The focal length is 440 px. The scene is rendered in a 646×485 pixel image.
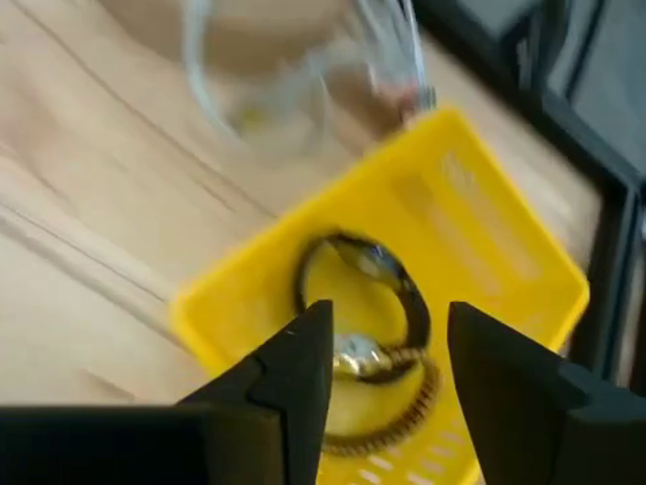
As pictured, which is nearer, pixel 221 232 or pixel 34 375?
pixel 34 375

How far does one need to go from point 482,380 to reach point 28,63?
216 mm

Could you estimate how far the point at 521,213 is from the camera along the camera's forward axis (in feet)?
0.67

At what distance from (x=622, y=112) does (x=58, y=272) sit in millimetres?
2491

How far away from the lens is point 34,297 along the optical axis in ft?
0.56

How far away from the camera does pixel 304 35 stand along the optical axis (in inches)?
8.49

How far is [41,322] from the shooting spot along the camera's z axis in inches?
6.60

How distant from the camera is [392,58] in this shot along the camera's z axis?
0.23 m

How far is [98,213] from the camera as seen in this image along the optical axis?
18.6cm

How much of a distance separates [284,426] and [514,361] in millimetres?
39

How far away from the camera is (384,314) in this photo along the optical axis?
0.724ft

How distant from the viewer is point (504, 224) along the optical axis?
0.21 metres

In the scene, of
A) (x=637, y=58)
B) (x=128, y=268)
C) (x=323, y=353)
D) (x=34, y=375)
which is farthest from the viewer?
(x=637, y=58)

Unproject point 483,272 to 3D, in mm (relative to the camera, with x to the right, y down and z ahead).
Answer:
(88, 17, 234)

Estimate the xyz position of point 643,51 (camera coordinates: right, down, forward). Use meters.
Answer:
(1.758, -1.045, 2.269)

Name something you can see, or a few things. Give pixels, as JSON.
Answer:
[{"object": "dark ring-shaped band", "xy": [370, 275]}]

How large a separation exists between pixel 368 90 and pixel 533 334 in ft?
0.49

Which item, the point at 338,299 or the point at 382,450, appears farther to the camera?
the point at 338,299
